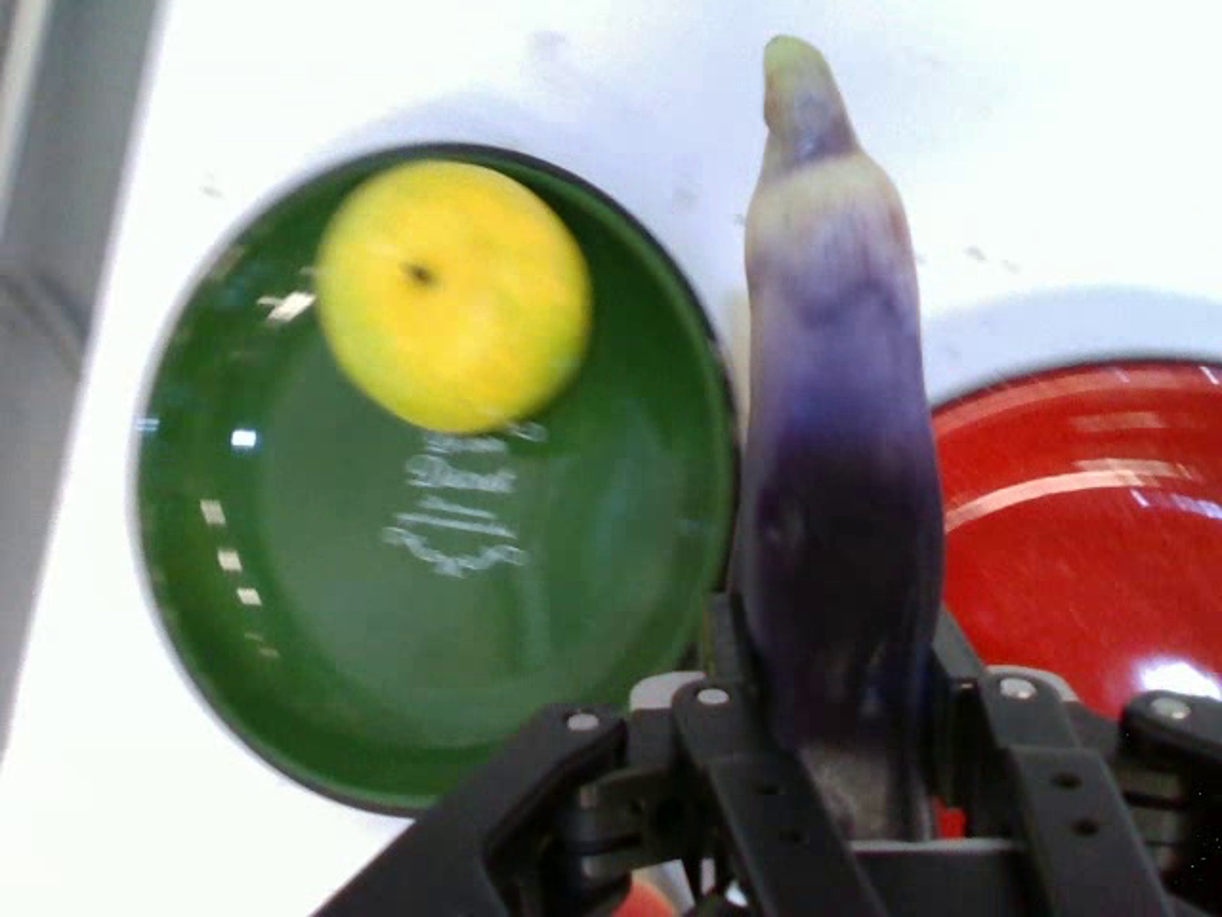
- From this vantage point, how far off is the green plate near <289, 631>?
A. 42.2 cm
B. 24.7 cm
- A. 42.2 cm
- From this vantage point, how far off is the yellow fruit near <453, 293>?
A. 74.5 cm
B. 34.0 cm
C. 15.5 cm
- B. 34.0 cm
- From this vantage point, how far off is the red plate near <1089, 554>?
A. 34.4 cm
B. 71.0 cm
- A. 34.4 cm
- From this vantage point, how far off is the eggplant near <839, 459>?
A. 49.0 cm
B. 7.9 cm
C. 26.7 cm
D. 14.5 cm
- D. 14.5 cm
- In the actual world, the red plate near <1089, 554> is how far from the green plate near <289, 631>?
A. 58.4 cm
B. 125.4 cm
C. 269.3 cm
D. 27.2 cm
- D. 27.2 cm
